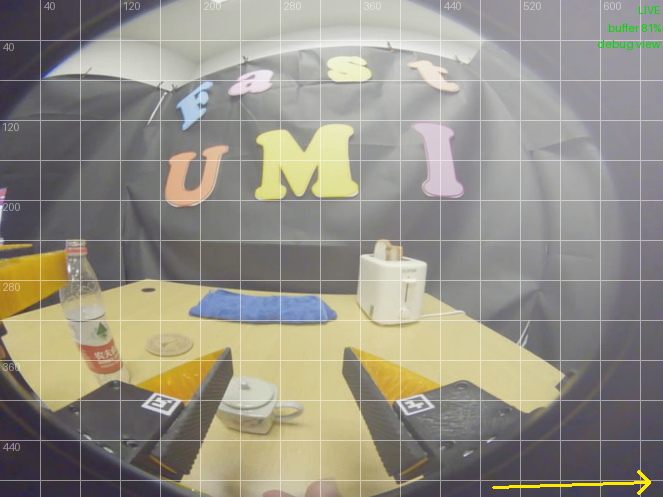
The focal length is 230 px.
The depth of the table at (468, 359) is 0.32 m.
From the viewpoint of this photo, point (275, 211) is 0.80 m away.
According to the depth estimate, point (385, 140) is 0.74 m from the camera.
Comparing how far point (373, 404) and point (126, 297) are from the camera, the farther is point (126, 297).
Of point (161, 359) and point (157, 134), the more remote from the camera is point (157, 134).
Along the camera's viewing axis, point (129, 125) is 0.79 m out.
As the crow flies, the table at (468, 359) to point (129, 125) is 1.93 m.
